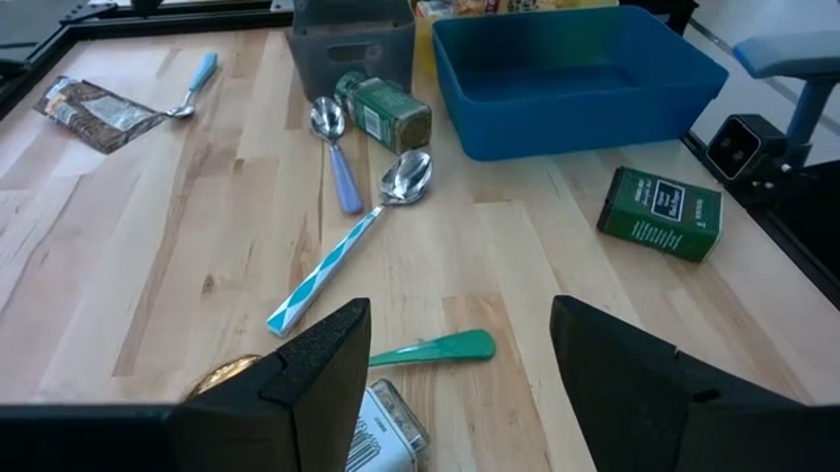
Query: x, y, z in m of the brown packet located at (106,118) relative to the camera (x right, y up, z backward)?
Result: (-0.341, 0.131, -0.452)
